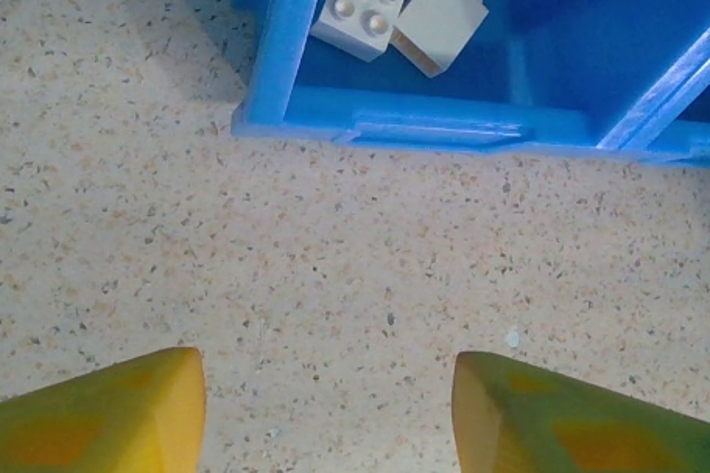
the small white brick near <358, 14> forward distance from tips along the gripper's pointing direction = 18.9 cm.
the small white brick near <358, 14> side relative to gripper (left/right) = Right.
